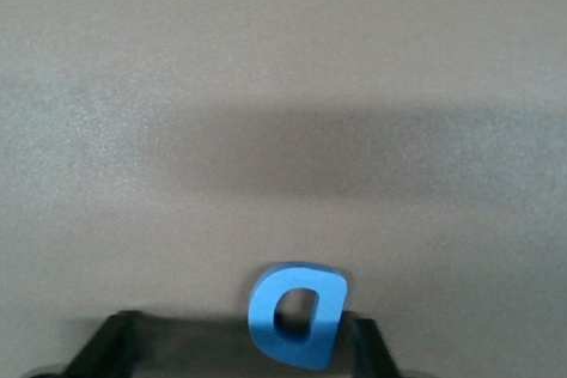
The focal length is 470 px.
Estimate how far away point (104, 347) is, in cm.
13.2
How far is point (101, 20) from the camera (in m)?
0.145
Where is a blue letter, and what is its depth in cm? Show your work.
Position in the image: (310, 351)
Endpoints: (282, 361), (306, 264)
Span in the image = √((306 - 282)² + (361 - 264)²) = 100 px
Physical span ≈ 3.2 cm
Distance = focal length · physical span / span in the image = 470 · 3.2 / 100 = 15.0 cm
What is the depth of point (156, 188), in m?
0.149
